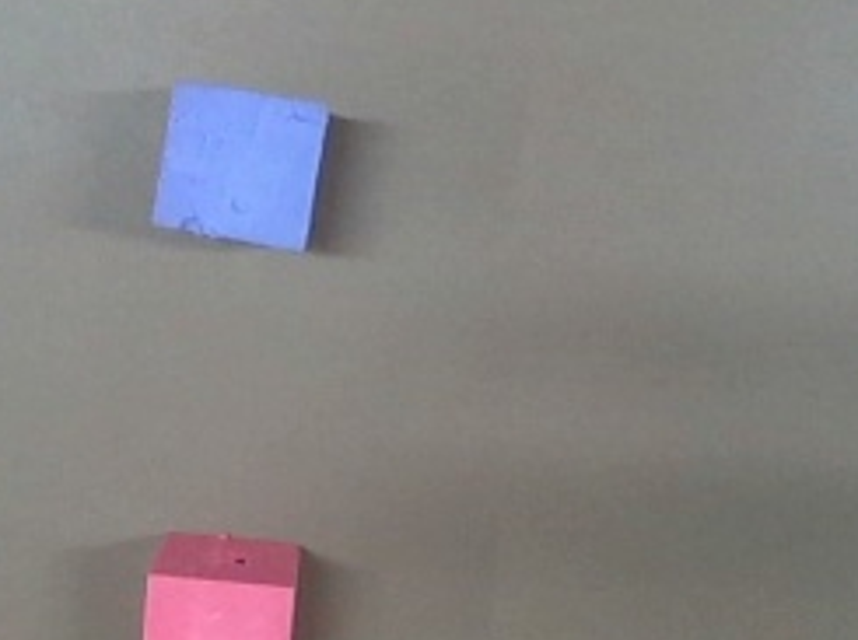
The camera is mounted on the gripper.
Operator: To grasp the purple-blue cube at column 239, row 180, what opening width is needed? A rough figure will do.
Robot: 59 millimetres
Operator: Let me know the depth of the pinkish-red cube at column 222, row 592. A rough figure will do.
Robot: 546 millimetres
